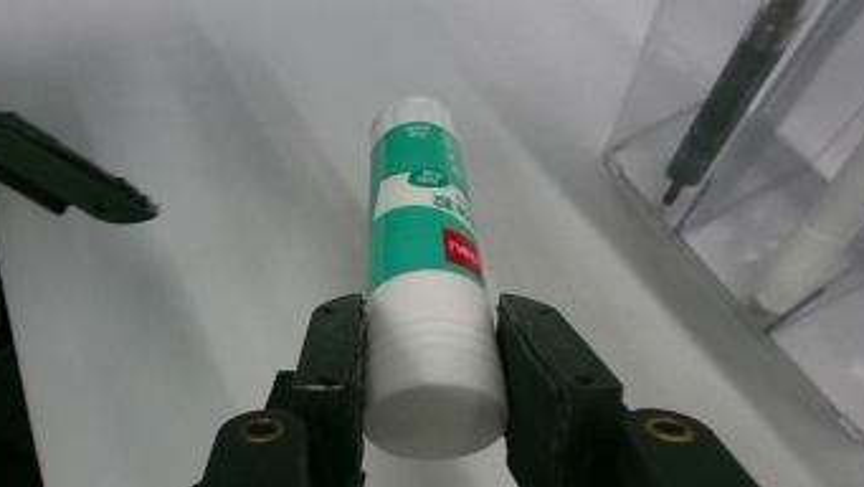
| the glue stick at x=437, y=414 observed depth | 79 millimeters. |
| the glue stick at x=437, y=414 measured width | 19 millimeters. |
